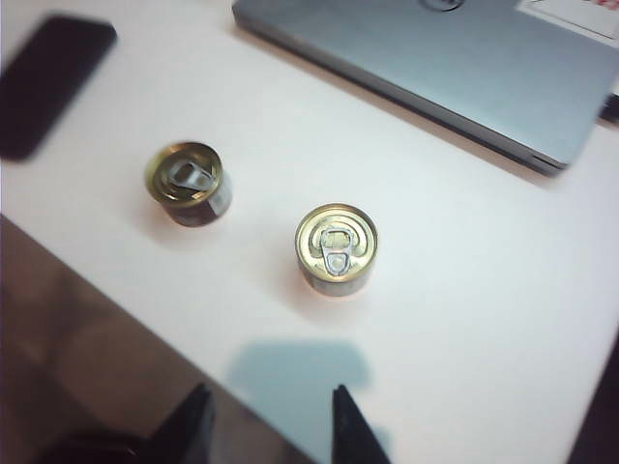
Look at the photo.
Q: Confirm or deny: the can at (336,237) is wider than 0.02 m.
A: Yep
